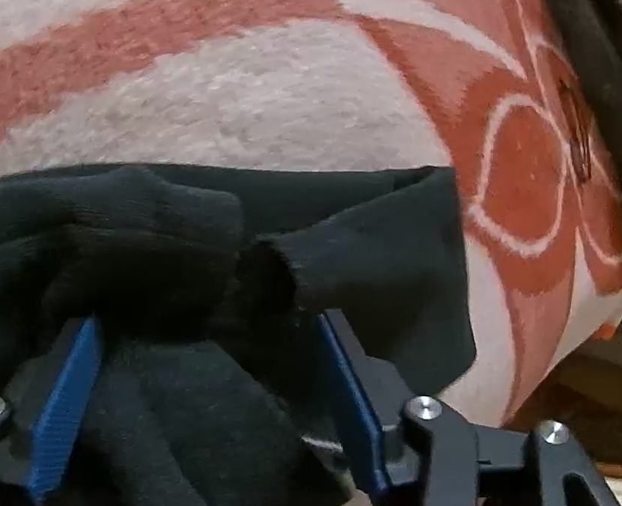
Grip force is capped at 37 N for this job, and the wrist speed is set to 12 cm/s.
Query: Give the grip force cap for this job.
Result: 37 N
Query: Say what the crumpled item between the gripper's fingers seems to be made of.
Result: Soft fabric
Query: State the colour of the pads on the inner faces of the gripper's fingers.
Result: The pads on the gripper's fingers are blue.
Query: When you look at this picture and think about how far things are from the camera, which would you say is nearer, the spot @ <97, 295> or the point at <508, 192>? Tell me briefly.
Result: The spot @ <97, 295> is closest.
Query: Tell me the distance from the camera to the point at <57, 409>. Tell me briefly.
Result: It's roughly 7.7 centimeters from the lens.
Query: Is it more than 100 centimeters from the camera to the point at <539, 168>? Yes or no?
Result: no
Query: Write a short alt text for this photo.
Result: A two-fingered gripper reaches over a dark crumpled cloth lying on a patterned blanket.
